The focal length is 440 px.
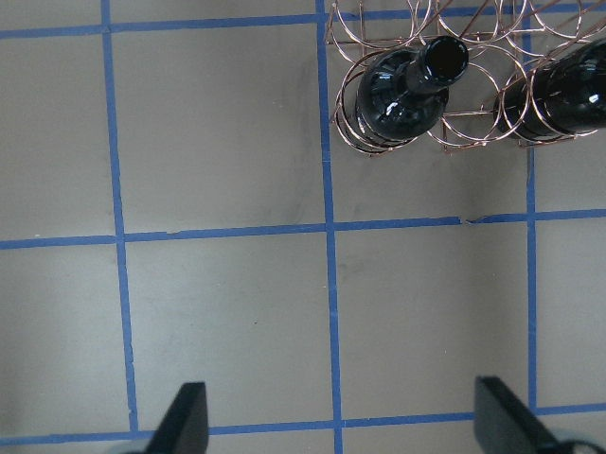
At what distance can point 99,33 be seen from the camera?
49.1 cm

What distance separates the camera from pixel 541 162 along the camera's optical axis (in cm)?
51.0

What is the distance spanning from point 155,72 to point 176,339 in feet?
1.016

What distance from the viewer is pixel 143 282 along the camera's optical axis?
512 millimetres

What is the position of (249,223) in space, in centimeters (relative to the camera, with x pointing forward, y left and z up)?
(50.9, 6.9, 0.0)

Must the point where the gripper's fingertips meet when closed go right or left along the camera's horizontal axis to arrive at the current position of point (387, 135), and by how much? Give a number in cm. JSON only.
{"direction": "right", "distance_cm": 5.4}

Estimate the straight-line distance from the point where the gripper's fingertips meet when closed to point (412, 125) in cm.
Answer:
23.4

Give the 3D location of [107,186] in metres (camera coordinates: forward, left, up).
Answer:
(0.503, 0.231, 0.043)

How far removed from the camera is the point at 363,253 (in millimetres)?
514

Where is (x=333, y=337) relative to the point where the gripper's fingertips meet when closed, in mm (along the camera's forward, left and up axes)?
(361, -19, -75)

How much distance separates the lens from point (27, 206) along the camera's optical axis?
0.503 m

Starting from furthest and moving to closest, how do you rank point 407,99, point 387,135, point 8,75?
1. point 8,75
2. point 387,135
3. point 407,99

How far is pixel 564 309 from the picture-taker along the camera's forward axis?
0.523 m

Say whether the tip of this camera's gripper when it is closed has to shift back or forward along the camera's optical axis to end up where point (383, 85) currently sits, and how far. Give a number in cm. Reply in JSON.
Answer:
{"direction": "forward", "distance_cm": 17.0}

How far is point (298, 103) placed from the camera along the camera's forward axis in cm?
50.0

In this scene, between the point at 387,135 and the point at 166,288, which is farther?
the point at 166,288

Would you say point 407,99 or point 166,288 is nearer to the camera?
point 407,99

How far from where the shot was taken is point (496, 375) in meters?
0.528

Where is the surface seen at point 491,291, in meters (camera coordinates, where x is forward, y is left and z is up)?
(0.520, -0.218, -0.081)

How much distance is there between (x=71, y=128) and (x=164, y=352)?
28.1cm

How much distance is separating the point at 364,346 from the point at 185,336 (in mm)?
212

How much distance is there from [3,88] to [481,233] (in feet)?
1.885

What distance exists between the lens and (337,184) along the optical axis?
50.7cm

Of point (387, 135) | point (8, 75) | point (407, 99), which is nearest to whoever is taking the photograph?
point (407, 99)

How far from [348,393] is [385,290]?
0.435ft

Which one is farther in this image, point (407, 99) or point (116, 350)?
point (116, 350)

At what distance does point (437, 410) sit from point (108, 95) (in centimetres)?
53.7
